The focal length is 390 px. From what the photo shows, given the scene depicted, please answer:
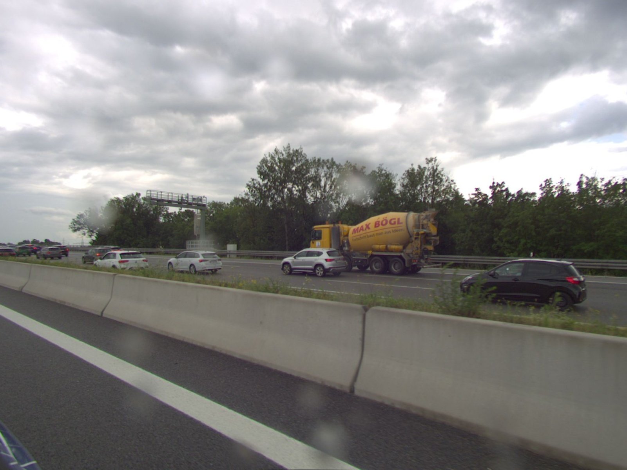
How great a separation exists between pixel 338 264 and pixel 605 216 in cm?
4906

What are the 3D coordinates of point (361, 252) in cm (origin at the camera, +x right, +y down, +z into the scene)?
(318, 110, 2573)

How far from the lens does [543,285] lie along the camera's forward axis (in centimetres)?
1203

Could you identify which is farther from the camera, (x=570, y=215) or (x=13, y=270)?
(x=570, y=215)

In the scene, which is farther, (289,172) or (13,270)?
(289,172)

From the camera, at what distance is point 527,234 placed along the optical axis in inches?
2106

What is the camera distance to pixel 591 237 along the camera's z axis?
53.9 metres

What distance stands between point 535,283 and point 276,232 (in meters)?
63.9

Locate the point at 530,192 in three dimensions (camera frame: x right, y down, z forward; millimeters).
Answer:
(32591, -6215, 59318)

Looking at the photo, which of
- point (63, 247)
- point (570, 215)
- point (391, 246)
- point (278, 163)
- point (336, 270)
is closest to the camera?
point (336, 270)

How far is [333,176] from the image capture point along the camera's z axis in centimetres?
6963

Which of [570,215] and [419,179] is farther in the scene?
[419,179]

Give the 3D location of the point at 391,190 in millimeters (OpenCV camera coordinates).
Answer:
(13481, -7465, 67595)

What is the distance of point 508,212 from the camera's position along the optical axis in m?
55.2

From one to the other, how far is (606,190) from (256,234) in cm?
5693

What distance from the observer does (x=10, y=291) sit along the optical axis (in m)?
11.5

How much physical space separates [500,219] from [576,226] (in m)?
9.28

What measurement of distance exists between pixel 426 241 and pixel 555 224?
3669 centimetres

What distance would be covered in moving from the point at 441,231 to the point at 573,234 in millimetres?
36823

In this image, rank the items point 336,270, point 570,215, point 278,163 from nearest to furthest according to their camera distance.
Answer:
point 336,270 < point 570,215 < point 278,163

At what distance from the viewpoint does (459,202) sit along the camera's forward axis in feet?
248

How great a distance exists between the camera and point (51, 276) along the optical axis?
404 inches

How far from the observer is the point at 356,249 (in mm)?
25753
